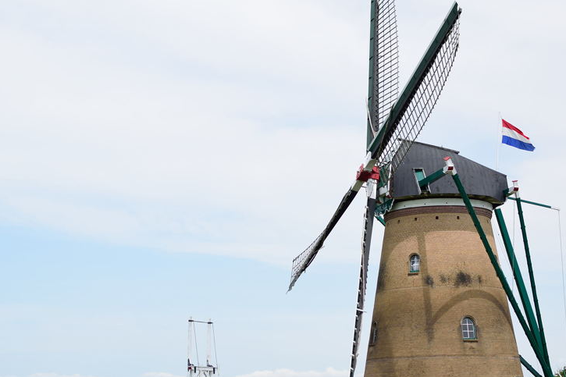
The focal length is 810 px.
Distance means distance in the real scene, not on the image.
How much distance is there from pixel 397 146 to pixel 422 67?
11.7 ft

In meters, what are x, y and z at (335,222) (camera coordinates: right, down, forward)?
(2.30, 1.47, 35.63)

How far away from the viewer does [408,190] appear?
33.7 m

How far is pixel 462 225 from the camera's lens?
33.5m

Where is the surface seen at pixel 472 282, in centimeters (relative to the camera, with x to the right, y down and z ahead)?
(773, 385, 3285)

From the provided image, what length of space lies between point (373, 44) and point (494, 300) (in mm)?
12872

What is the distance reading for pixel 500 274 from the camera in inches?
1278

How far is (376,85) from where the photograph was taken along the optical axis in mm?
36103

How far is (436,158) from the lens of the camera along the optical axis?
34000 millimetres

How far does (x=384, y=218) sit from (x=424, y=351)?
6.06 meters

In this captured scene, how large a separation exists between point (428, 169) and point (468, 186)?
5.95 ft

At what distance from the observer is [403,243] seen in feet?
111

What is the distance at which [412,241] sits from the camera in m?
33.6

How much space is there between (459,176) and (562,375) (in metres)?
9.96

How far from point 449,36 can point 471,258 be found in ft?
30.4

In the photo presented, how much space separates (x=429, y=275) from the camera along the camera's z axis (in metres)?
32.8

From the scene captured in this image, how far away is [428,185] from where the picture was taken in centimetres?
3339

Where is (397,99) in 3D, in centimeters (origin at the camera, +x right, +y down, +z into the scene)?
(461, -357, 3262)
